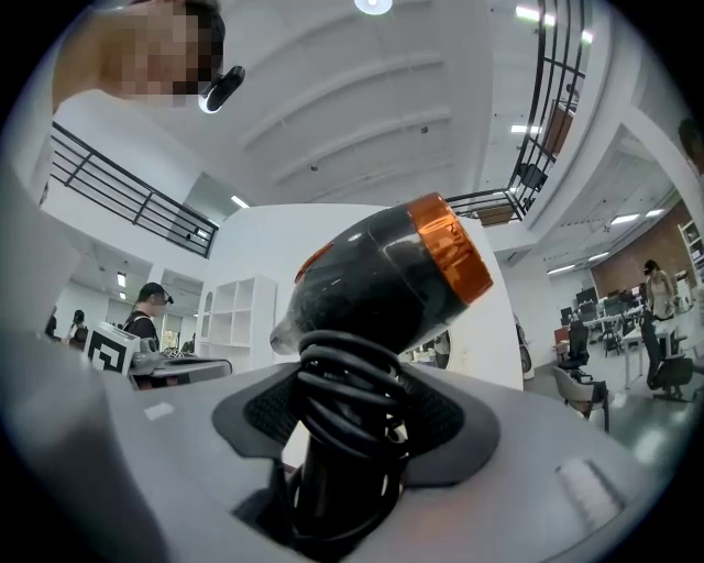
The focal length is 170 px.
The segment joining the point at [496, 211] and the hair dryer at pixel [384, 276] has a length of 3998 millimetres.
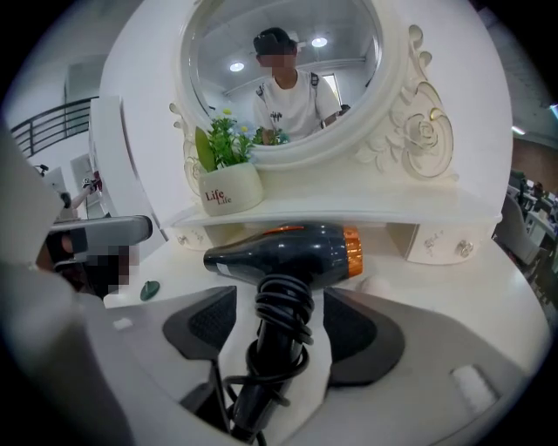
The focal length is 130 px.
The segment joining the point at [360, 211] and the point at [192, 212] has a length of 357 millimetres.
